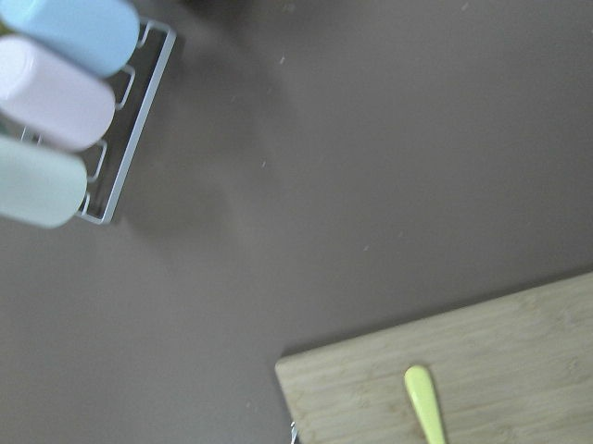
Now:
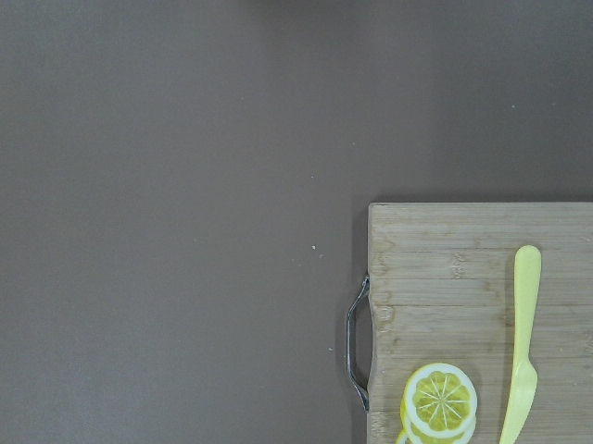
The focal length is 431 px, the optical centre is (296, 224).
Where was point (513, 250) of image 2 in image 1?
[403, 372]
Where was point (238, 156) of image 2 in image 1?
[173, 350]
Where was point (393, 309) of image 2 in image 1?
out of view
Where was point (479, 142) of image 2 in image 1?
[350, 283]
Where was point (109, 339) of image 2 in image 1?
out of view
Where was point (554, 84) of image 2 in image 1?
[396, 214]
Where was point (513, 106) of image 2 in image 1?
[368, 245]
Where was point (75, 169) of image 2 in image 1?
[73, 391]
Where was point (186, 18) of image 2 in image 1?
[109, 263]
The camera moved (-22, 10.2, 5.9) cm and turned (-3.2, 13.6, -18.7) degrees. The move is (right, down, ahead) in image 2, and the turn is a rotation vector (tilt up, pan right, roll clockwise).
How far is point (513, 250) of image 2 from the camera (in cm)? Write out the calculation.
Match in image 1: (403, 372)
Lens distortion: small
With the camera's turn undone = (403, 372) rotated by (3.2, -13.6, 18.7) degrees = (252, 353)
Shift in x = 252 - 513 = -261 px
Pixels from centre = 252 - 296 = -44 px
Depth = (focal length · move right - pixels from centre · move ahead) / shift = (431 · (-22) - (-44) · 5.9) / (-261) = (-9482 - (-259.6)) / (-261) = -9222.4 / (-261) = 35.3 cm
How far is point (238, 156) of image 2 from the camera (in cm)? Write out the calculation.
Match in image 1: (173, 350)
Lens distortion: small
With the camera's turn undone = (173, 350) rotated by (3.2, -13.6, 18.7) degrees = (21, 269)
Shift in x = 21 - 238 = -217 px
Pixels from centre = 21 - 296 = -275 px
Depth = (focal length · move right - pixels from centre · move ahead) / shift = (431 · (-22) - (-275) · 5.9) / (-217) = (-9482 - (-1622.5)) / (-217) = -7859.5 / (-217) = 36.2 cm
